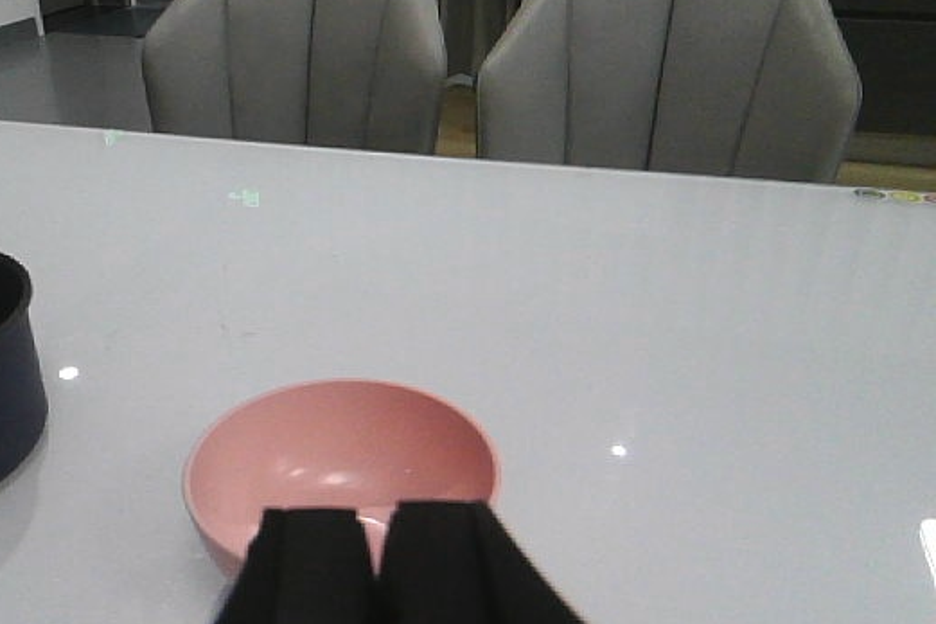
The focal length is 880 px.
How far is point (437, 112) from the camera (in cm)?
128.4
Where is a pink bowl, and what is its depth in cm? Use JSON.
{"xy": [354, 445], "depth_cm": 43.4}
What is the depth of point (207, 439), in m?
0.394
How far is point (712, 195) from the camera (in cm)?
80.9
